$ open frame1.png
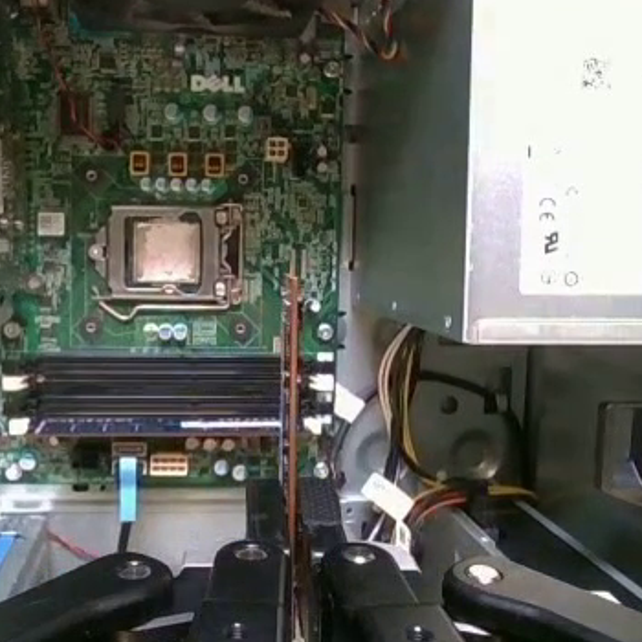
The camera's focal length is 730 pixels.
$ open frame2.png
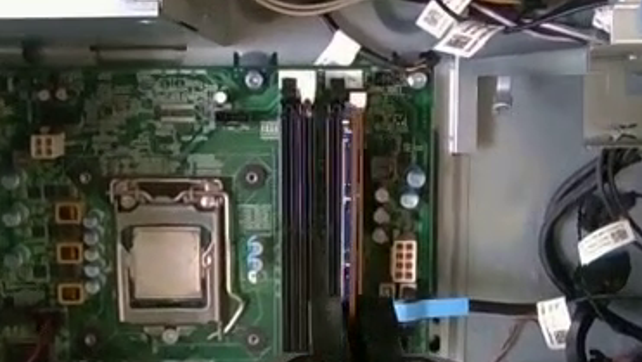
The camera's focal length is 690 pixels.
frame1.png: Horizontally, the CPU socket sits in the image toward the left.
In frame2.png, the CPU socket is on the left.
